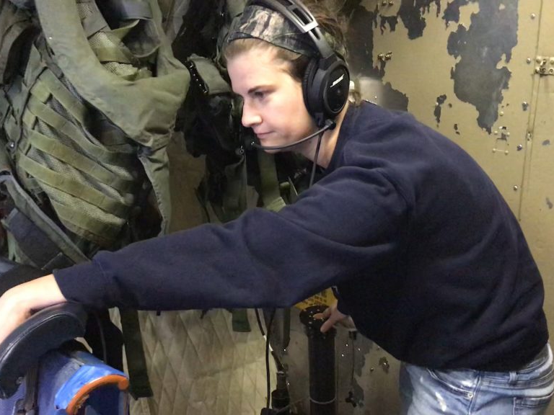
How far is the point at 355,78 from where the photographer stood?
1589 millimetres

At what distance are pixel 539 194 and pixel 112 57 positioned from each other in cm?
92

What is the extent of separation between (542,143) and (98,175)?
91 centimetres

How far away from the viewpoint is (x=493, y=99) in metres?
1.25

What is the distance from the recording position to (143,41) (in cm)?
108

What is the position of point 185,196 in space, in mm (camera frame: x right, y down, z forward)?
(-256, -31, 1562)

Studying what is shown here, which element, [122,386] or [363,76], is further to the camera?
[363,76]

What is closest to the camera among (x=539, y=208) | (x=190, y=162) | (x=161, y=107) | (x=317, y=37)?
(x=317, y=37)

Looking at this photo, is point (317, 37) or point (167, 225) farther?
point (167, 225)

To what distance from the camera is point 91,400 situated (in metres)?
0.72

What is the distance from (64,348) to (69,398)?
13 centimetres

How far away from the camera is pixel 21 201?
1.02m

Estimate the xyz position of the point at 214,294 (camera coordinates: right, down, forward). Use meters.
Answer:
(-0.07, 0.10, 0.67)

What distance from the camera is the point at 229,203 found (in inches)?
53.7

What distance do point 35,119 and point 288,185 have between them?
0.59 metres

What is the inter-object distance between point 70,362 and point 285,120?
0.46 meters

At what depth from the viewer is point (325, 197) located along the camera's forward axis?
2.25 feet

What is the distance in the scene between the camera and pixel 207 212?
1429 millimetres

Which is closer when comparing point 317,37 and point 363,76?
point 317,37

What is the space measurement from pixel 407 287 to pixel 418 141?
0.23 meters

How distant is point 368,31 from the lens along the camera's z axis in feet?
5.02

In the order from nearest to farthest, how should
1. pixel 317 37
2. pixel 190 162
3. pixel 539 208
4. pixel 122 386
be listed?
pixel 122 386 → pixel 317 37 → pixel 539 208 → pixel 190 162

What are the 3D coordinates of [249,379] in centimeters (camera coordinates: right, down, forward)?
(-9, 54, 177)
